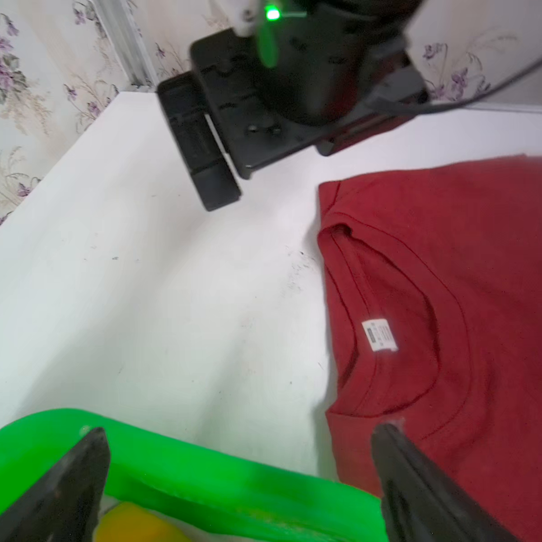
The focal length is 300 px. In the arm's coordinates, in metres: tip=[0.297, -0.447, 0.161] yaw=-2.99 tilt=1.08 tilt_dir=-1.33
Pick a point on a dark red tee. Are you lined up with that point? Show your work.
Dark red tee: at (518, 327)
Going straight down, the gripper lands at: (263, 455)
Error right in the image ≈ 0.182 m
Error up in the image ≈ 0.079 m
Image right, in the arm's axes = (cos(yaw), sin(yaw)) = (cos(-2.99), sin(-2.99)) = (-0.989, -0.151)
Image up, in the arm's axes = (-sin(yaw), cos(yaw)) = (0.151, -0.989)
Move = error right × image right + error up × image up = 0.182 × (-0.989, -0.151) + 0.079 × (0.151, -0.989) = (-0.168, -0.106) m
Goal = tip + move = (0.297, -0.447) + (-0.168, -0.106) = (0.129, -0.553) m
Distance to move = √((-0.168)² + (-0.106)²) = 0.199 m
Lined up (within 0.02 m)? 0.199 ≥ 0.02, so no
